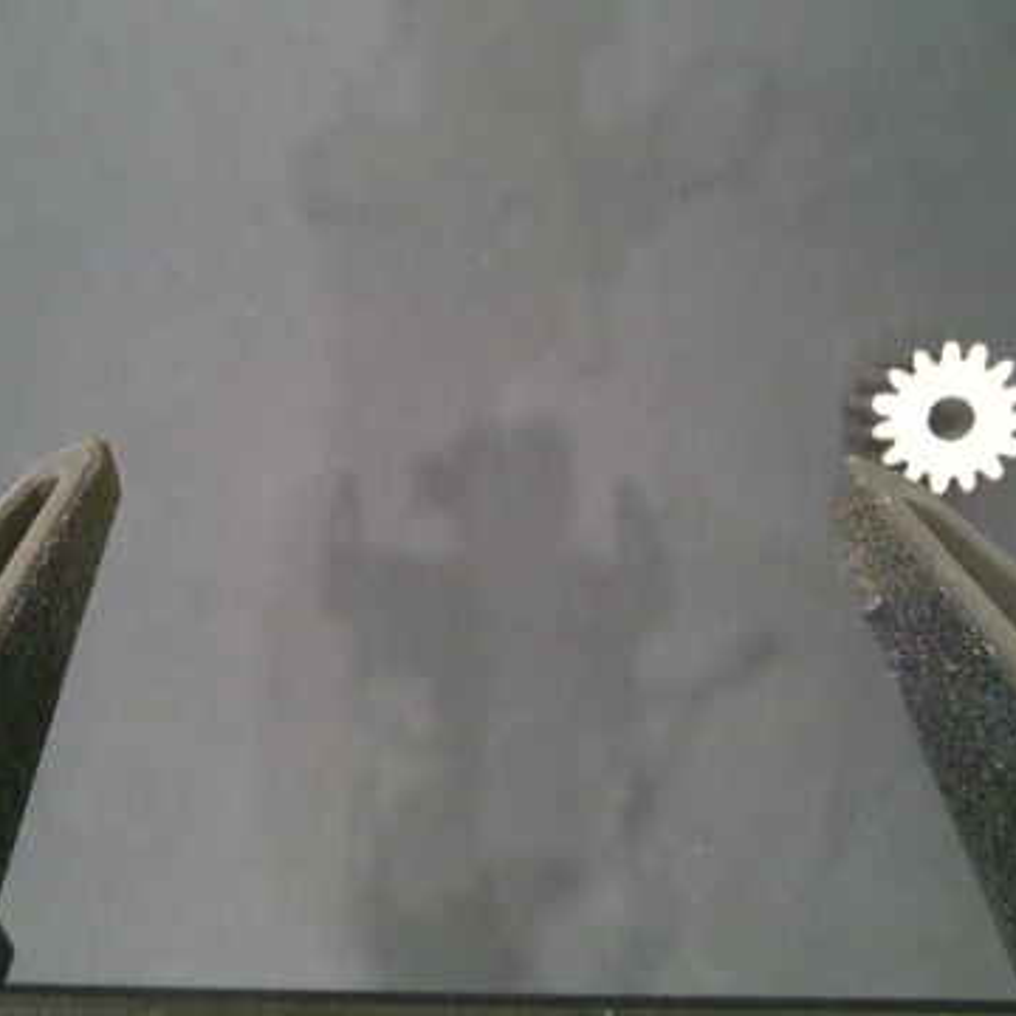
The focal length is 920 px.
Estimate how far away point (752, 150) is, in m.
0.335
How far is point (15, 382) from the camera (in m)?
0.377
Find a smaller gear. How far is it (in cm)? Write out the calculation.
Location: (946, 404)
Edges: (949, 342), (949, 484)
Size in the image = 484 − 342 = 142 px
Real size ≈ 4.9 cm
Distance from the camera = focal length × real size ÷ size in the image = 920 × 4.9 ÷ 142 = 31.7 cm
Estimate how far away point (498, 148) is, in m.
0.345
